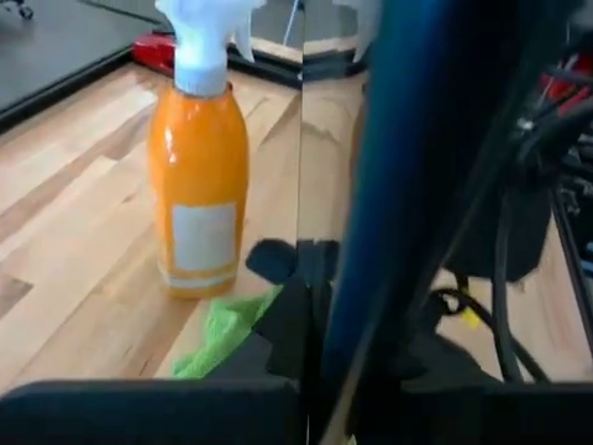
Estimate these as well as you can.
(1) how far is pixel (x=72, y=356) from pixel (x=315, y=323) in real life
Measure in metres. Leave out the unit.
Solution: 0.332
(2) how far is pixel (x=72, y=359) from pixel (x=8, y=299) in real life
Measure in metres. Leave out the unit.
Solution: 0.091
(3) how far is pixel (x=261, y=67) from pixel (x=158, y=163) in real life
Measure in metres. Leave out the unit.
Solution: 0.553
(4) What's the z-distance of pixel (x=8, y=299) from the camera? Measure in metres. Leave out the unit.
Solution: 0.356
